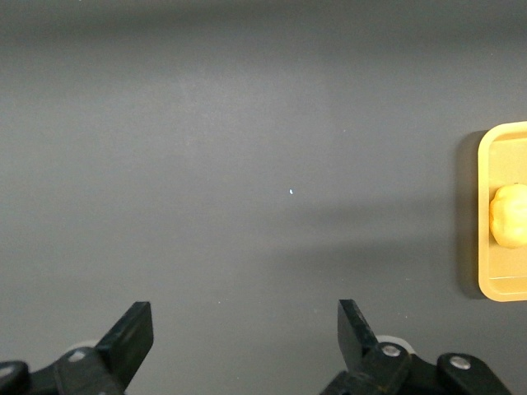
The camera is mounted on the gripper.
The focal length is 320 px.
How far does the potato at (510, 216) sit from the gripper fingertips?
The gap is 44.5cm.
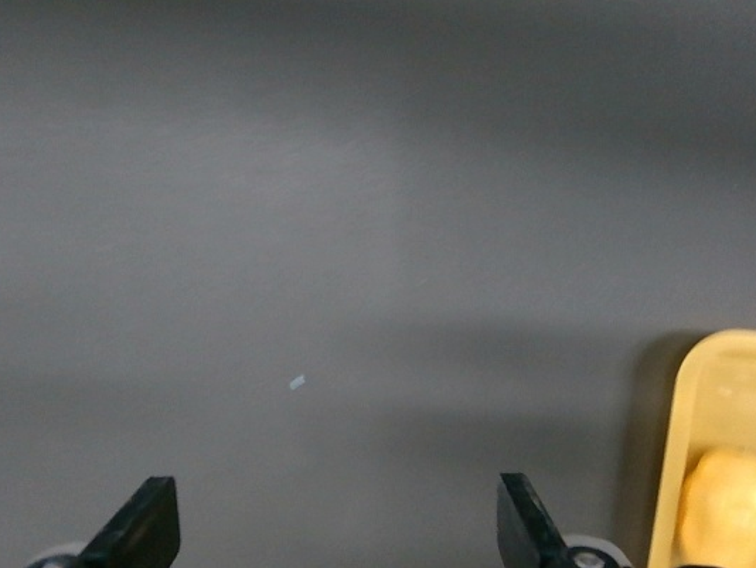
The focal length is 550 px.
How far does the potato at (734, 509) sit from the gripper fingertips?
The gap is 32.9cm.
